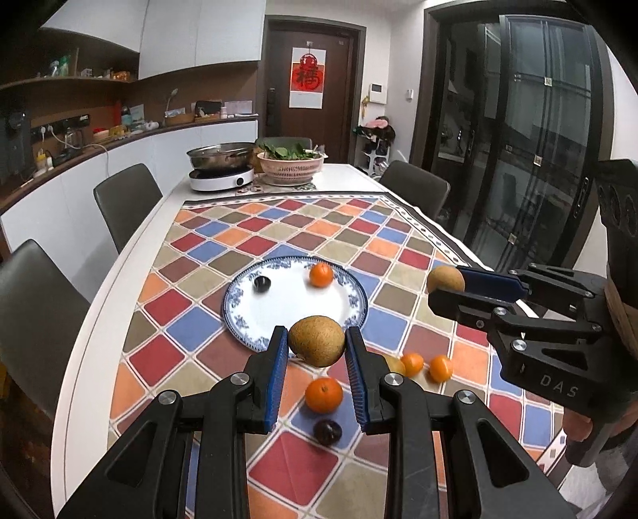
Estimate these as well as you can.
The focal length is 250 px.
Which has the larger depth value, the tangerine at (321, 274) or the steel pot at (221, 168)? Use a full sentence. Depth comparison of the tangerine at (321, 274) and the steel pot at (221, 168): the farther is the steel pot.
Okay, how far behind the brown pear at (317, 340) does the dark plum at (262, 284) sit, in centimetres? Use a full sentence. Relative to the camera, the dark plum at (262, 284) is deeper than the brown pear at (317, 340) by 27.1 centimeters.
Which is the far one, the blue-rimmed white plate at (279, 315) or the point at (483, 117)? Use a full sentence. Measured from the camera, the farther of the blue-rimmed white plate at (279, 315) and the point at (483, 117) is the point at (483, 117).
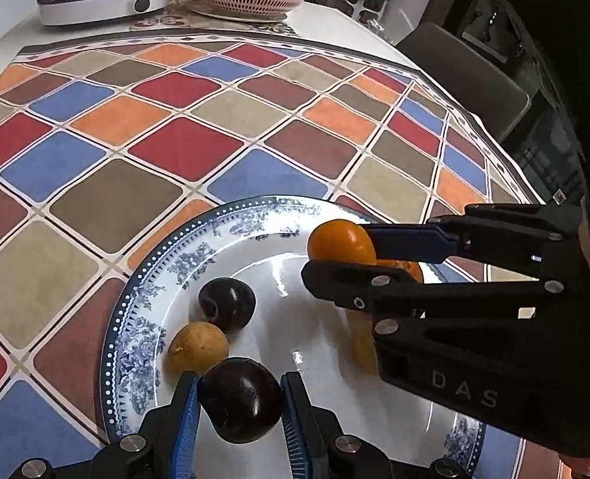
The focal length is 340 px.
Which has the larger depth value, the blue-and-white floral plate at (134, 362) or the dark plum at (240, 400)? Use a full sentence. Depth comparison of the blue-and-white floral plate at (134, 362) and the dark plum at (240, 400): the farther is the blue-and-white floral plate.
Okay, how far behind the point at (231, 153) does the point at (256, 54) sit, in centimetres? Use a full sentence. Relative to the camera, the point at (256, 54) is deeper than the point at (231, 153) by 15.4 centimeters.
Which is the far one, the point at (232, 339) or the point at (422, 333)? Use a full sentence. Measured from the camera, the farther of the point at (232, 339) and the point at (422, 333) is the point at (232, 339).
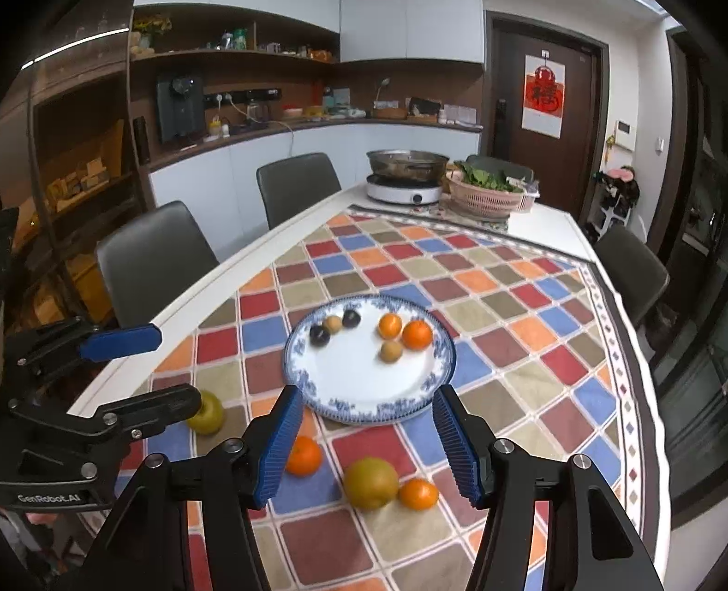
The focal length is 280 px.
Which has the larger depth value, the point at (424, 115) or the small orange tangerine at (418, 493)? Use a full sentence. Depth comparison of the point at (424, 115) and the small orange tangerine at (418, 493): the farther is the point at (424, 115).
Okay, how far behind the large yellow-brown round fruit at (371, 482) does the point at (429, 284) sit, in centimetres? Use a full sentence. Relative to the camera, the point at (429, 284) is deeper than the large yellow-brown round fruit at (371, 482) by 29.9 centimeters.
Which is the far one, the point at (468, 535) or the yellow-green apple-like fruit at (208, 412)? Use a full sentence. Measured from the camera, the farther of the point at (468, 535) and the yellow-green apple-like fruit at (208, 412) is the yellow-green apple-like fruit at (208, 412).
